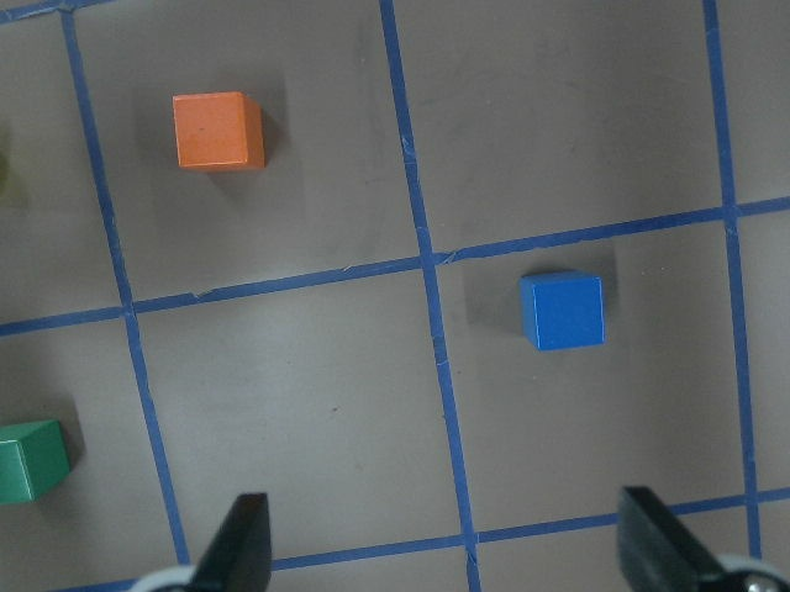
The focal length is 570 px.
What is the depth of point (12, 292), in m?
0.466
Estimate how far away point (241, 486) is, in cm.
48.4
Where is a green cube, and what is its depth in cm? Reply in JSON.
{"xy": [33, 461], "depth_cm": 44.3}
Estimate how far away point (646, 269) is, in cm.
44.9
